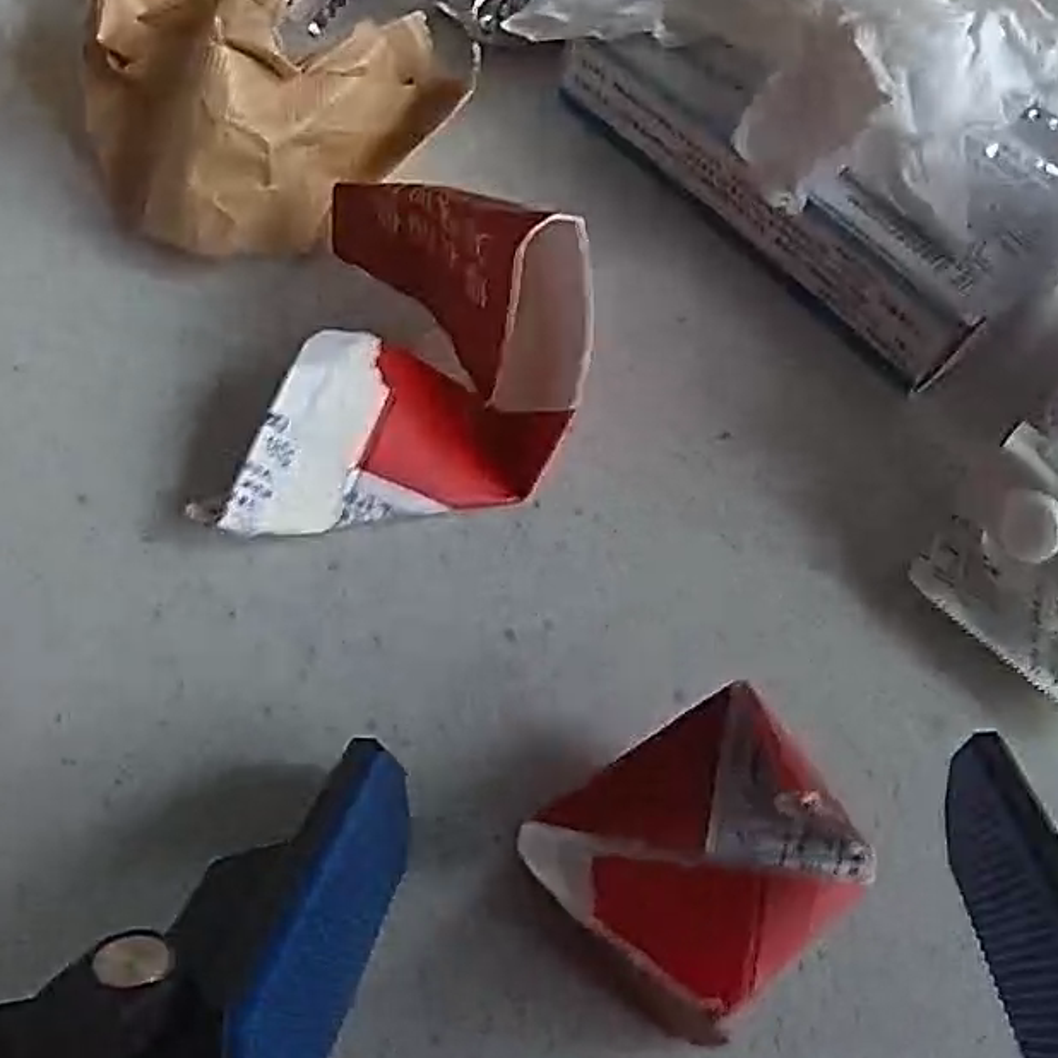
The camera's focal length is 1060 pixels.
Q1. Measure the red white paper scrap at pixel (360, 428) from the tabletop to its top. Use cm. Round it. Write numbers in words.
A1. Four centimetres

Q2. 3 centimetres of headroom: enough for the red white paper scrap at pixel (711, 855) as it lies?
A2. Yes

